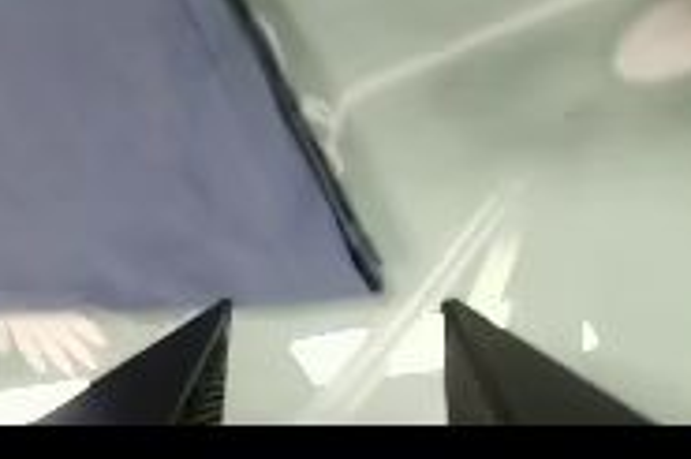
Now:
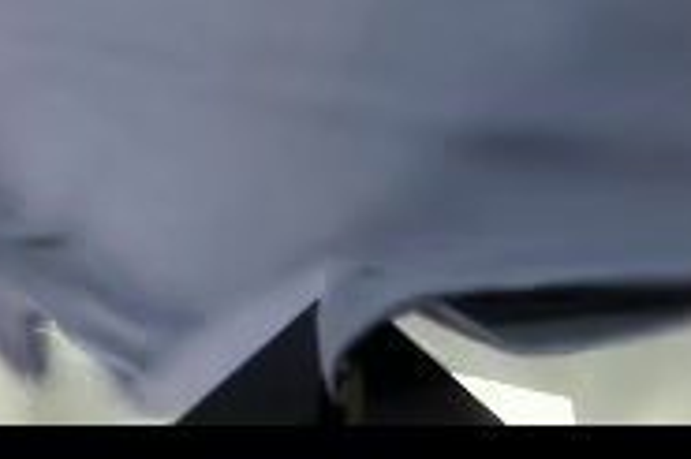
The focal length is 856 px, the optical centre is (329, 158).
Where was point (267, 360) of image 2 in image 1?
on the gripper
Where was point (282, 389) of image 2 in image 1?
on the gripper
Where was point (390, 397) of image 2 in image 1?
on the gripper
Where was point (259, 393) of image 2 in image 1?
on the gripper
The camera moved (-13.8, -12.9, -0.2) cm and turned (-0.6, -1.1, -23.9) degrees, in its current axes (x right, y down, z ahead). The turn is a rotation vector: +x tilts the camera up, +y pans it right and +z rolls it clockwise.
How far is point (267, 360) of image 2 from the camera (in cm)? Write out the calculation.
In image 1: it moves with the camera, so can't triangulate
Estimated depth ≈ 15.6 cm
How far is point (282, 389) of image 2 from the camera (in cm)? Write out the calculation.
In image 1: it moves with the camera, so can't triangulate
Estimated depth ≈ 14.1 cm
